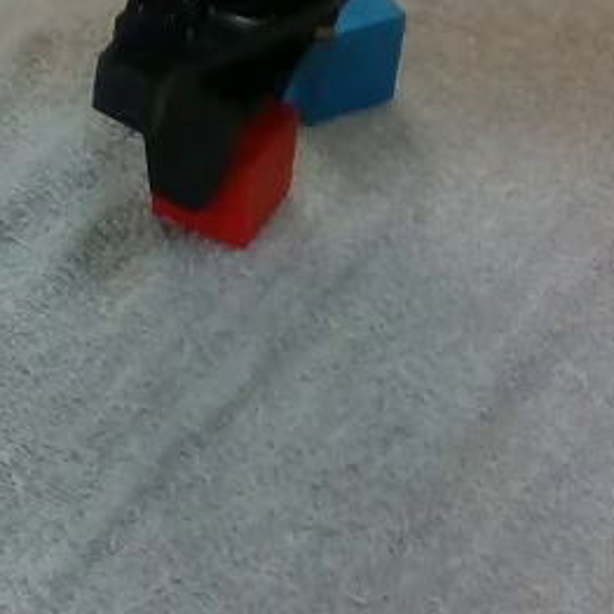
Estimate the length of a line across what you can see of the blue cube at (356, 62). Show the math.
Actual size ≈ 5.3 cm
Edges: (321, 123), (393, 0)
Apparent size = √((393 − 321)² + (123 − 0)²) = 143 px
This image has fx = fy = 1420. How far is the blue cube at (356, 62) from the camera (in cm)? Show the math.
Distance from the camera = focal length × actual size / apparent size = 1420 × 5.3 / 143 = 52.6 cm
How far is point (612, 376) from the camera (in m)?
0.485
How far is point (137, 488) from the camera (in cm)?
45.0
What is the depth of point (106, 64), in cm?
44.8
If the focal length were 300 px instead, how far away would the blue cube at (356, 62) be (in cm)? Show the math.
Distance from the camera = focal length × actual size / apparent size = 300 × 5.3 / 143 = 11.1 cm
